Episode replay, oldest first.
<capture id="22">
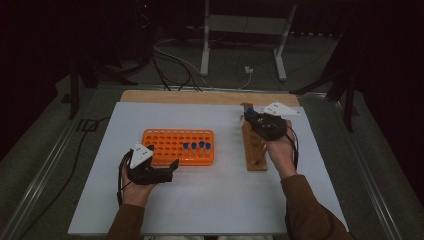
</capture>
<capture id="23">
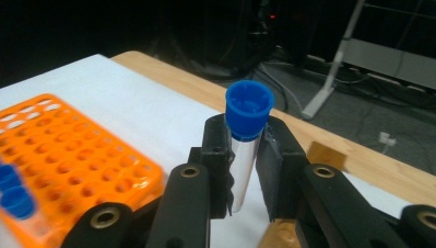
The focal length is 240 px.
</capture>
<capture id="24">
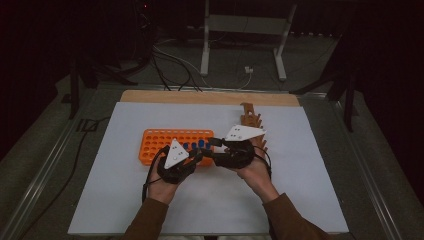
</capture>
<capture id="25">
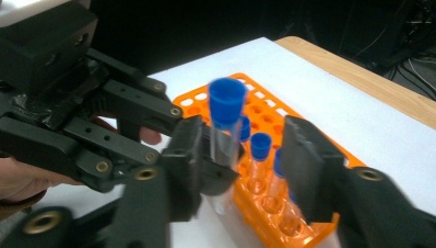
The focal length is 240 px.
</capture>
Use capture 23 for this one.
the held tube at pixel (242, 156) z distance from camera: 0.084 m
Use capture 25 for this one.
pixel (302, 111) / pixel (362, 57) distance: 1.315 m
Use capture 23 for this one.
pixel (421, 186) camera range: 0.335 m
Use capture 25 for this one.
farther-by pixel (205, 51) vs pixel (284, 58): 0.740 m
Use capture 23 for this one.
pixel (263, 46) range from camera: 1.867 m
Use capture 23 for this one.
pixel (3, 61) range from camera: 0.885 m
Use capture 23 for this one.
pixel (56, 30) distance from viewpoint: 1.026 m
